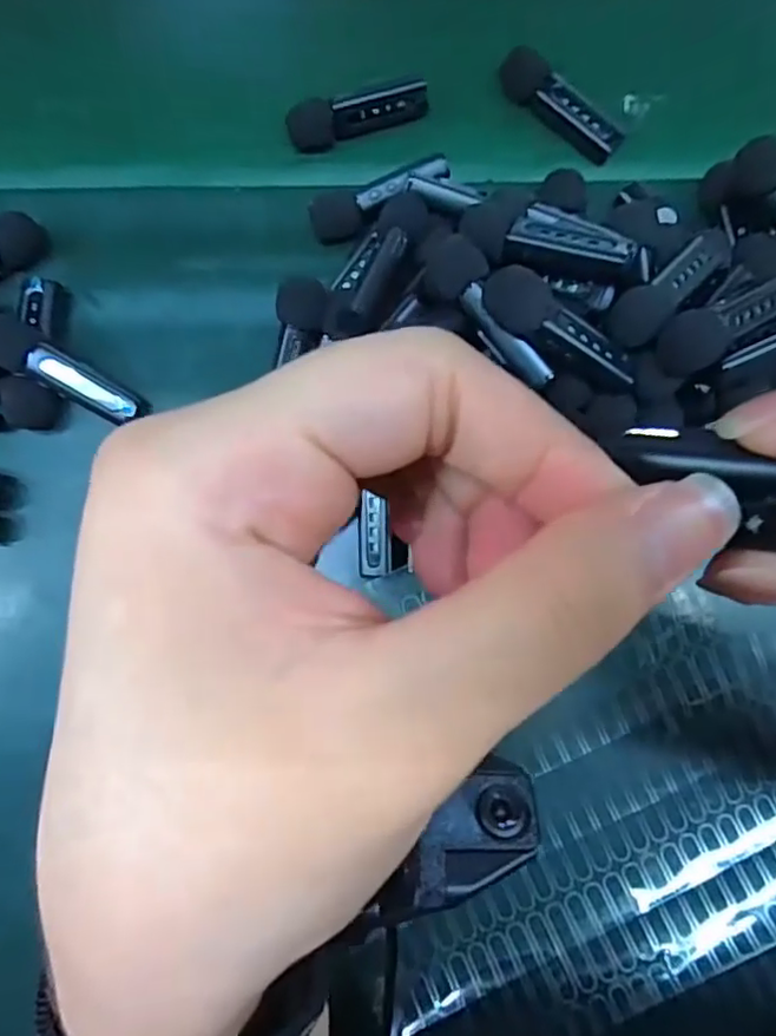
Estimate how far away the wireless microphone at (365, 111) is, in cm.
32.2
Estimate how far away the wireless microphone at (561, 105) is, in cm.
32.4
